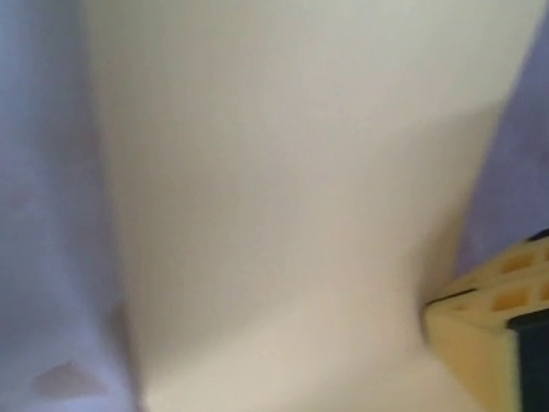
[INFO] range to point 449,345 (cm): 16.0
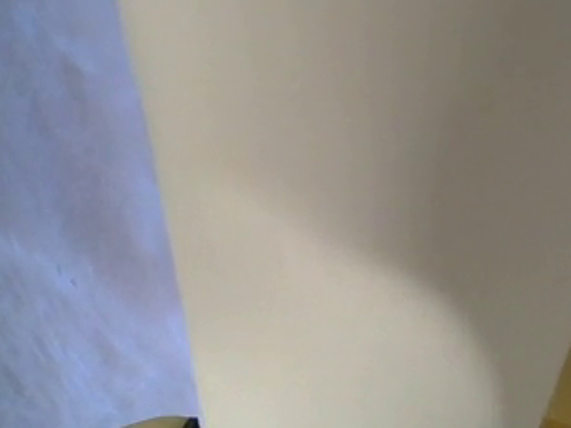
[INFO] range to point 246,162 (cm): 12.7
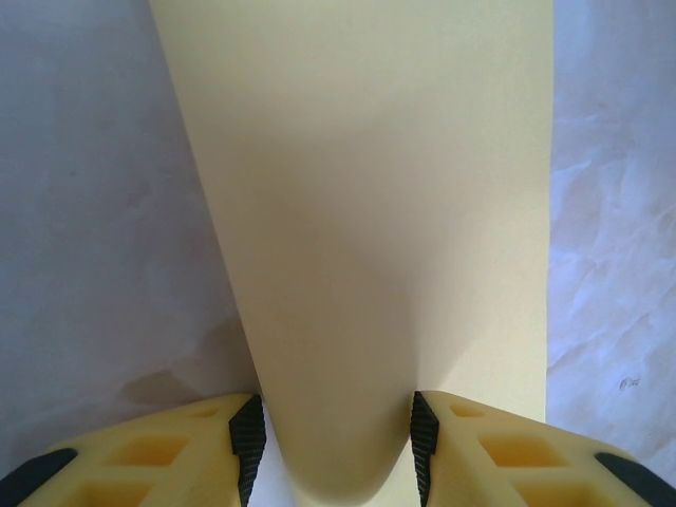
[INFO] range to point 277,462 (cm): 9.9
